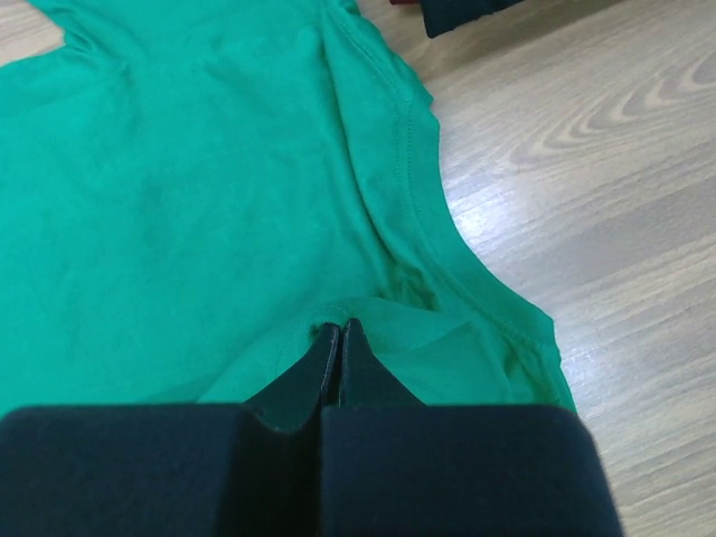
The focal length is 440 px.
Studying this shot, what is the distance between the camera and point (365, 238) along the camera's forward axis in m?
0.266

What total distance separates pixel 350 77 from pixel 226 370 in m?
0.193

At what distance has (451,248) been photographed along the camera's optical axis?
263 mm

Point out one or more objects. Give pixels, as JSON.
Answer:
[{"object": "green cloth", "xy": [369, 319]}]

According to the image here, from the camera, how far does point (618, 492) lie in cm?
26.3

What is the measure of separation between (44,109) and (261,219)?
16.4cm

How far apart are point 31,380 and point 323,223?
0.219 meters

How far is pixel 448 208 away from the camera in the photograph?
0.265 metres

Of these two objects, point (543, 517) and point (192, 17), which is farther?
point (192, 17)

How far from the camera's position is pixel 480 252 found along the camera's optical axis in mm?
269

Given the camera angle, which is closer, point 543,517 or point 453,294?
point 543,517

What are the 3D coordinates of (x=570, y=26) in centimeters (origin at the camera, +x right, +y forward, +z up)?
(12.8, 26.5, 15.0)

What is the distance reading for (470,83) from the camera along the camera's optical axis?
269 mm

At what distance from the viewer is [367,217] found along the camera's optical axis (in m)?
0.266

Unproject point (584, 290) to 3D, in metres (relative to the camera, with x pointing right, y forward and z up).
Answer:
(0.135, 0.265, -0.012)

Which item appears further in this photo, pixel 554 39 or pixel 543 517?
pixel 554 39

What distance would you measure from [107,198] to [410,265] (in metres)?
0.199

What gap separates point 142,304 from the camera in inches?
11.06
